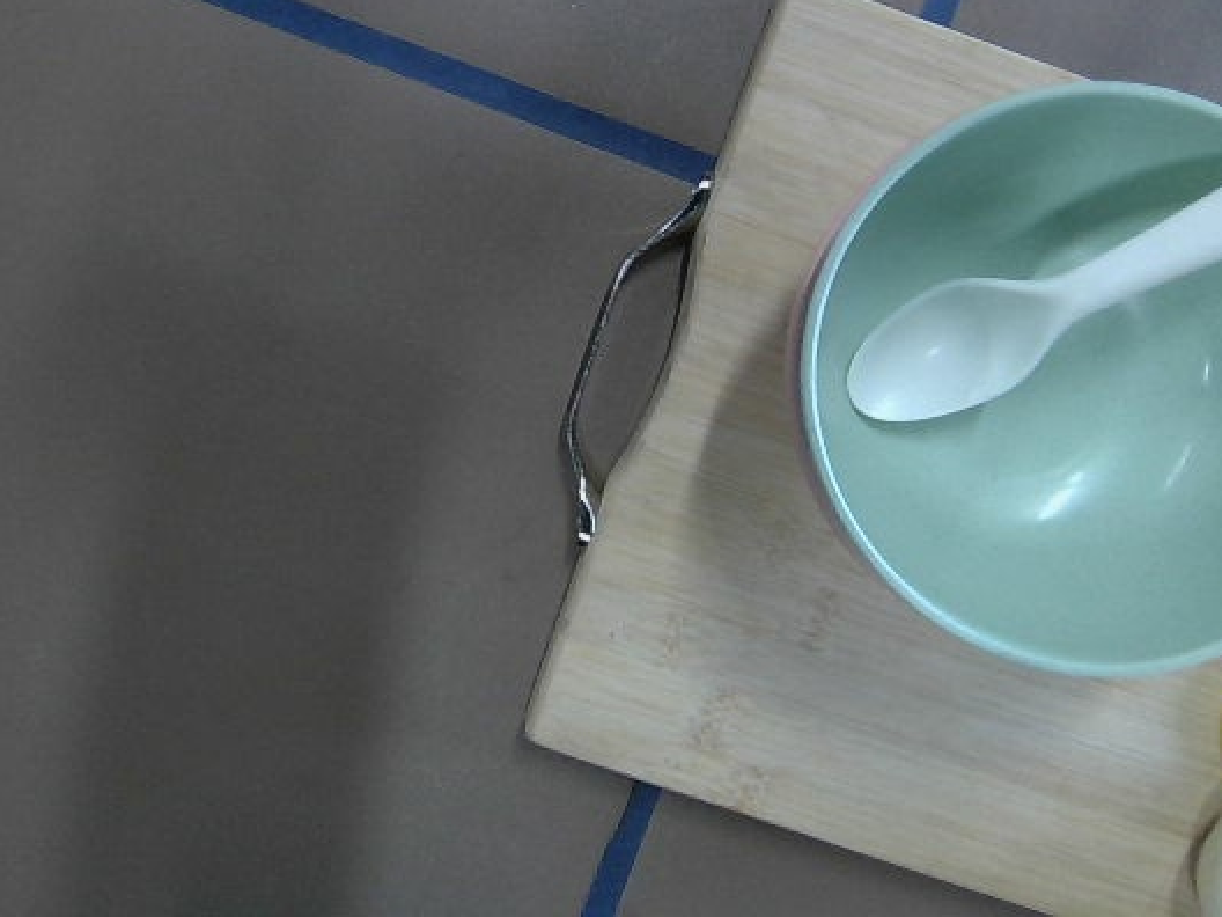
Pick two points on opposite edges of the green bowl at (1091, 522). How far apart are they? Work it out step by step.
True span ≈ 13.2 cm
Opposite edges: (1044, 91), (1044, 668)
Span in the image = 668 - 91 = 577 px
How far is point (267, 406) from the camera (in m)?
0.321
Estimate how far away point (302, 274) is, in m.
0.320
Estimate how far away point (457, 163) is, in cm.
32.1
